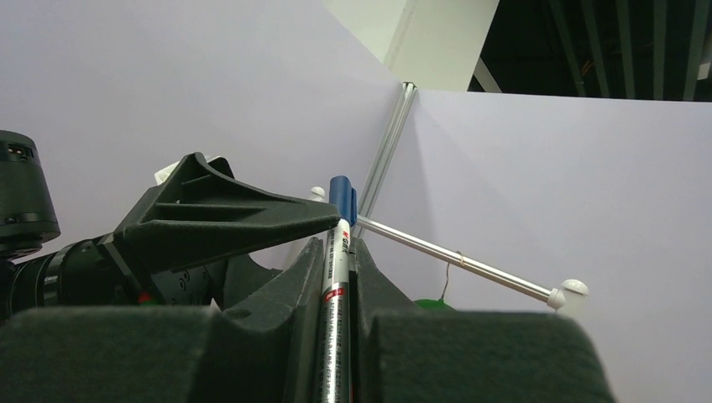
Operator: Estimate the distance from the camera to pixel x=273, y=68. Answer in a sentence.
Robot: The distance from the camera to pixel x=273, y=68 comes out to 69.1 cm.
Operator: I need to know if pixel x=463, y=293 is closer than 100 cm to the camera. Answer yes or no.
Robot: Yes.
Operator: how far pixel x=487, y=258 from pixel x=128, y=351
Answer in a sentence.
Robot: Measured point to point, pixel x=487, y=258 and pixel x=128, y=351 are 78.0 cm apart.
Operator: If I'm looking through this camera, how far away is pixel x=487, y=258? Answer in a sentence.
Robot: Seen from the camera, pixel x=487, y=258 lies at a depth of 74.5 cm.
